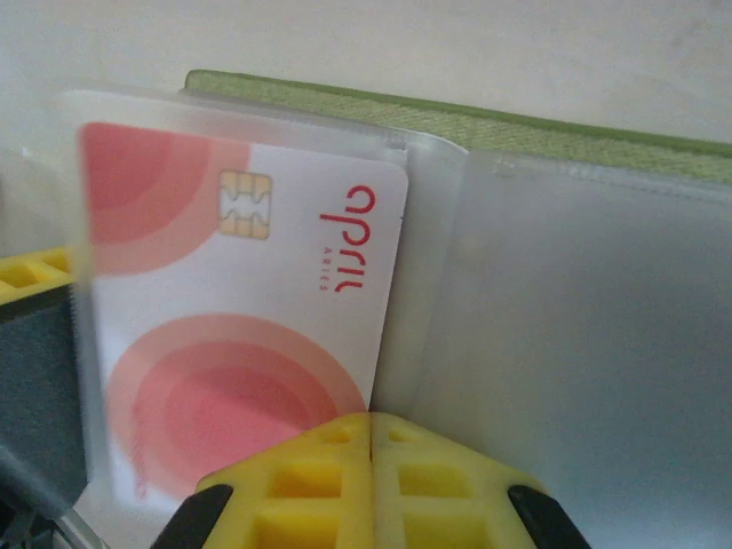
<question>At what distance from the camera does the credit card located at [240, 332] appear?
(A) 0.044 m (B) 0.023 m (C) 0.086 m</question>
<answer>C</answer>
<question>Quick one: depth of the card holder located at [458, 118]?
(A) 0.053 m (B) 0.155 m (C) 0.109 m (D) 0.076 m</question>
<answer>D</answer>
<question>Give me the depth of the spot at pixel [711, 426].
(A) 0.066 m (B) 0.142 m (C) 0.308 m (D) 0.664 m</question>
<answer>A</answer>
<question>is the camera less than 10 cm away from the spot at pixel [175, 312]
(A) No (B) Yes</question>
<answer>B</answer>
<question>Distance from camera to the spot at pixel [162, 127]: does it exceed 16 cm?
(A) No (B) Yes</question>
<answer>A</answer>
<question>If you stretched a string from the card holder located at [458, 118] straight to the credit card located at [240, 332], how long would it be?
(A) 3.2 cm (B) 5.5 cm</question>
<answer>B</answer>
